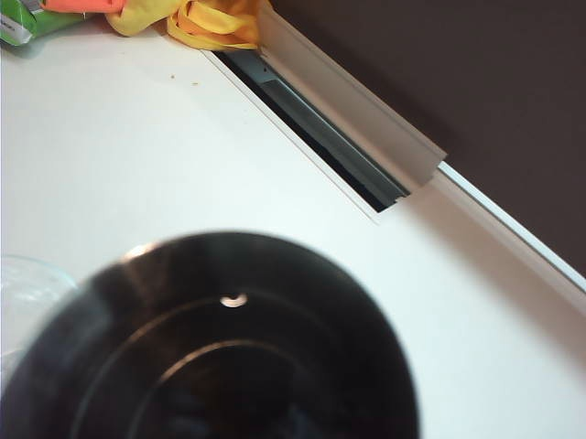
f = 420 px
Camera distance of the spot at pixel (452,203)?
Around 21.0 inches.

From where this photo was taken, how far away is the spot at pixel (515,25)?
Around 16.5 inches.

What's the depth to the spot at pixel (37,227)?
Around 14.7 inches.

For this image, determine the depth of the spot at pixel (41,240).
Around 14.4 inches.

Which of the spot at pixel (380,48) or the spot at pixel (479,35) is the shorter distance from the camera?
The spot at pixel (479,35).

